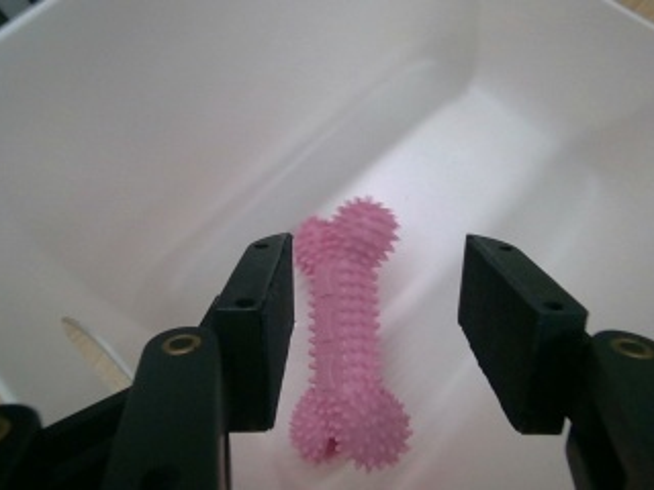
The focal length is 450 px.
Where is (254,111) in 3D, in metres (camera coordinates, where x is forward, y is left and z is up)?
(0.216, 0.035, 0.065)

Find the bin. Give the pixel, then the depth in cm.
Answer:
(107, 154), 16.6 cm

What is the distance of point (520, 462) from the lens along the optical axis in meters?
0.21

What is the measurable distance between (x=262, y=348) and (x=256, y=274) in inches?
0.63

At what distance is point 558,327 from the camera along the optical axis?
71 mm

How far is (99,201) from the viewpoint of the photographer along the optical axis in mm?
175

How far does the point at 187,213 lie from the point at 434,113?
0.16m

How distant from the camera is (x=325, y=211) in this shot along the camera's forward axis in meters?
0.25

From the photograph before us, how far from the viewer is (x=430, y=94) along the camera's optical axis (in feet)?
0.91

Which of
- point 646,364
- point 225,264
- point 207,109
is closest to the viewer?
point 646,364

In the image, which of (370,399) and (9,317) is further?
(370,399)

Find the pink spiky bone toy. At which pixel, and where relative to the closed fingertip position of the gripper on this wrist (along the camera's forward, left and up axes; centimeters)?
(348,341), offset (8.9, 0.2, -3.7)

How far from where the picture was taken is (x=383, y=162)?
264 mm

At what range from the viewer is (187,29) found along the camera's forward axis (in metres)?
0.16

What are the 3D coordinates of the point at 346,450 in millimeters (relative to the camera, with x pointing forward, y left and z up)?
(191, -8, -89)

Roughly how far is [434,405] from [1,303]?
0.616ft

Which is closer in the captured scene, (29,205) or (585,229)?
(29,205)

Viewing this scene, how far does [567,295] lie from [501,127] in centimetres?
21.9

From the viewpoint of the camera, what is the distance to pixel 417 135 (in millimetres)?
270
